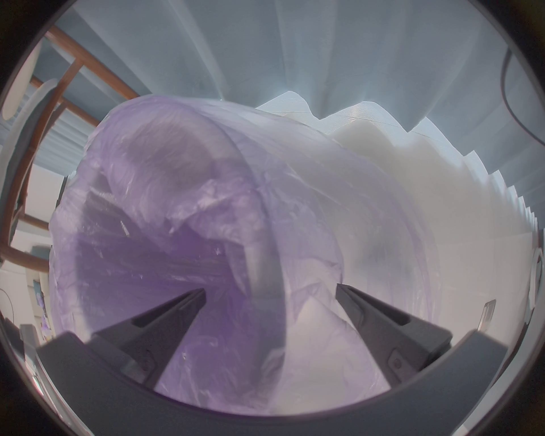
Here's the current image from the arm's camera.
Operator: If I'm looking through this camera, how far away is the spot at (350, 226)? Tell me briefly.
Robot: Seen from the camera, the spot at (350, 226) lies at a depth of 259 mm.
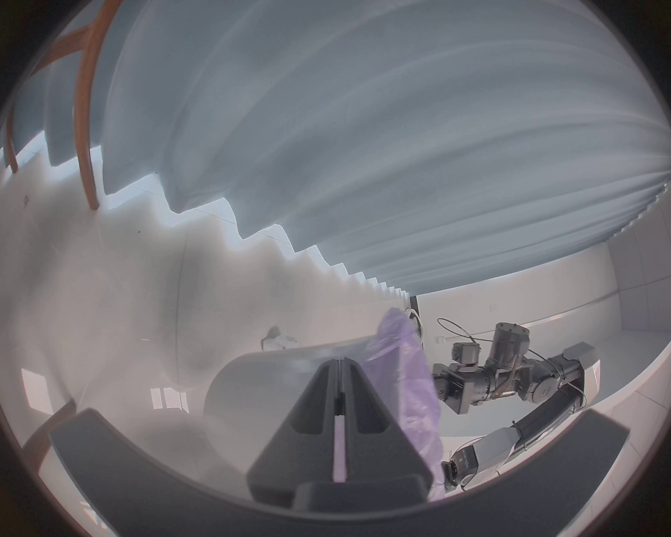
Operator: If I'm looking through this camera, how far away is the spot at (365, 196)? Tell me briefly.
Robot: Seen from the camera, the spot at (365, 196) lies at a depth of 514 mm.
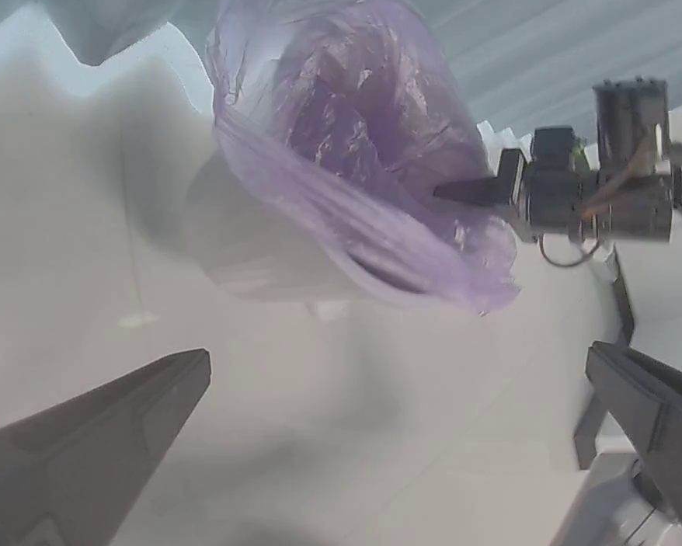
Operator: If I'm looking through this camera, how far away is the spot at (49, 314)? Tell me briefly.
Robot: Seen from the camera, the spot at (49, 314) lies at a depth of 430 mm.
